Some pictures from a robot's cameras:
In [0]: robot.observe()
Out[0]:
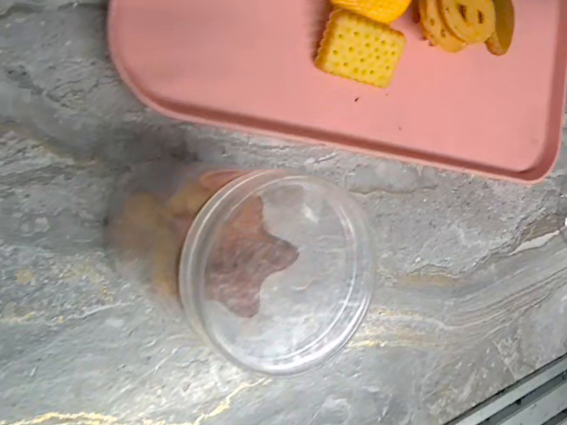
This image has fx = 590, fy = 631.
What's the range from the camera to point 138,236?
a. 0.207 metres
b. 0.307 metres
b. 0.307 metres
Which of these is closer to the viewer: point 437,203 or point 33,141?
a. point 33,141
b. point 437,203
a. point 33,141
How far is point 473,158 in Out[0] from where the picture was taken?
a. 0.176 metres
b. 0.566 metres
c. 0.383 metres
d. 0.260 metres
c. 0.383 metres
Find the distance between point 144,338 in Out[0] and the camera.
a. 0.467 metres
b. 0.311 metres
b. 0.311 metres
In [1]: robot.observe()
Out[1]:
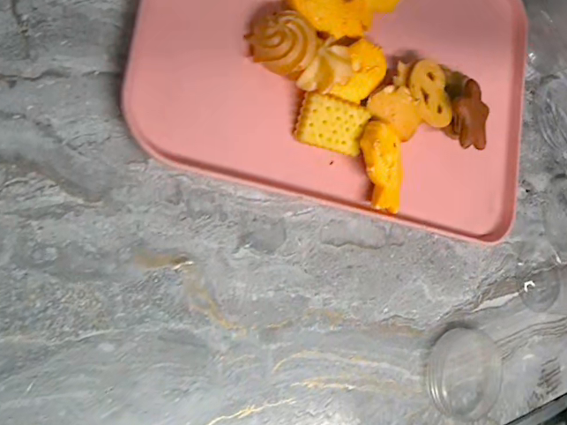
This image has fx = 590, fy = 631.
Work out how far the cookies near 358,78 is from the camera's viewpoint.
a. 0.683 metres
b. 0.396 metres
b. 0.396 metres
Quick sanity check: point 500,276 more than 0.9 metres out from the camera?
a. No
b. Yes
a. No
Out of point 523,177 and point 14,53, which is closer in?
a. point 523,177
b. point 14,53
b. point 14,53
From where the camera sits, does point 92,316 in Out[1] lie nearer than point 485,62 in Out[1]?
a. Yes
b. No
a. Yes
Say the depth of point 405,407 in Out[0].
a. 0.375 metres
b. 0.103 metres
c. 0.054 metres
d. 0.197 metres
a. 0.375 metres
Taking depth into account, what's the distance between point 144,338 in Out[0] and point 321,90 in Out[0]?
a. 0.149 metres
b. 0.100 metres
a. 0.149 metres
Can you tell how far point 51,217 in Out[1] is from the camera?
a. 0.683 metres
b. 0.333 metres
b. 0.333 metres
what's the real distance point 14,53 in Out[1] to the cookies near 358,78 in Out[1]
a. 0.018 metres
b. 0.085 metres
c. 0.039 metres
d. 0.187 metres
d. 0.187 metres
